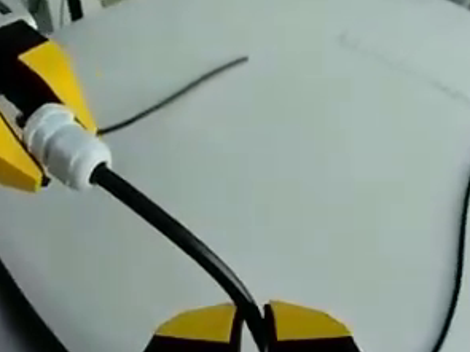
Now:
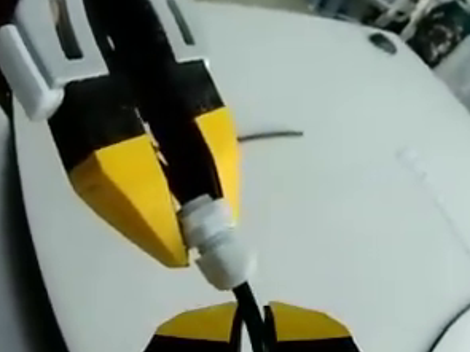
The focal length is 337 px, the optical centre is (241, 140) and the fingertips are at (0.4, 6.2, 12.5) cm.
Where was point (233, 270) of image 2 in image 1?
[74, 154]
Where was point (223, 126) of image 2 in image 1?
[50, 54]
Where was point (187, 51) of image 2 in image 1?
[4, 18]
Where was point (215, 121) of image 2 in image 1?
[40, 53]
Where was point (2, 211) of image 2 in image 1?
out of view
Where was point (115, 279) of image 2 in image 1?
[99, 280]
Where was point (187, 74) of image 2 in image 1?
[8, 33]
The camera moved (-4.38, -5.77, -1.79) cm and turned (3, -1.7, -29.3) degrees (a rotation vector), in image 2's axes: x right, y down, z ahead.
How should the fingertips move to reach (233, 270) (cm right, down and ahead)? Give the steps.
In image 1: (74, 154)
Lens distortion: large, but it has little effect on this depth
With the camera's turn undone = (74, 154) rotated by (-3, 1.7, 29.3) degrees = (96, 91)
Parallax in y = 91 - 270 = -179 px
Pixels from centre = 91 - 140 = -49 px
Depth = (focal length × move down - pixels from centre × move ahead) / parallax = (337 × (-5.77) - (-49) × (-1.79)) / (-179) = (-1944.49 - 87.71) / (-179) = -2032.2 / (-179) = 11.4 cm
Right of the camera ≈ -0.3 cm
Down from the camera ≈ 4.6 cm
Offset = (right, down, depth) - fingertips = (-0.3, 4.6, 11.4) - (0.4, 6.2, 12.5) = (-0.7, -1.6, -1.1) cm
Would closing now pinch that exact spot? maybe
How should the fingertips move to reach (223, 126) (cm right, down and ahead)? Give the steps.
In image 1: (50, 54)
Lens distortion: too large to triangulate
Depth ≈ 13.6 cm
Right of the camera = (x - centre x) × depth / focal length = (223 - 241) × 13.6 / 337 = -0.7 cm
Down from the camera = (y - centre y) × depth / focal length = (126 - 140) × 13.6 / 337 = -0.6 cm
Offset = (right, down, depth) - fingertips = (-0.7, -0.6, 13.6) - (0.4, 6.2, 12.5) = (-1.1, -6.8, 1.1) cm
Would closing now pinch that exact spot? no
